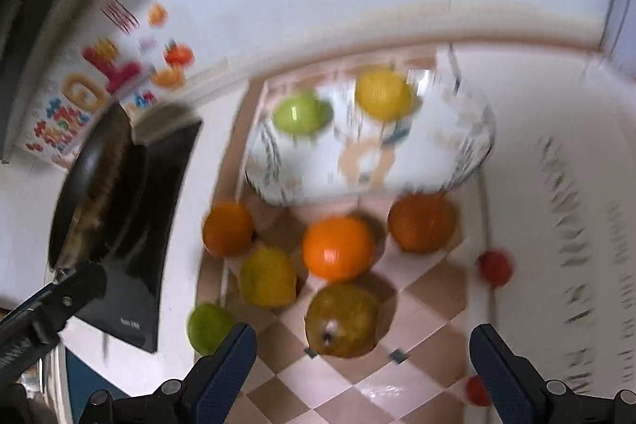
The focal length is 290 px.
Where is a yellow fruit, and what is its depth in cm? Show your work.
Position in the image: (267, 277)
Edges: (267, 308), (269, 246)
Size in the image = sqrt((269 - 267)^2 + (308 - 246)^2) = 62 px
Physical size: about 5.7 cm
Depth = focal length * physical size / size in the image = 290 * 5.7 / 62 = 26.7 cm
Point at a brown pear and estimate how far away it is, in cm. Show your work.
Position in the image: (343, 320)
Edges: (304, 316), (379, 323)
Size in the image = sqrt((379 - 304)^2 + (323 - 316)^2) = 75 px
Physical size: about 5.9 cm
Depth = focal length * physical size / size in the image = 290 * 5.9 / 75 = 22.8 cm
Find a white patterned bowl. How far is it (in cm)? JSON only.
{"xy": [430, 159], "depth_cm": 27.6}
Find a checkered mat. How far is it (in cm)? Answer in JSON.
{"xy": [345, 402], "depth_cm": 24.4}
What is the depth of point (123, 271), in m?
0.39
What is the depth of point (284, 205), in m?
0.32
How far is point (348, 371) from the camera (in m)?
0.25
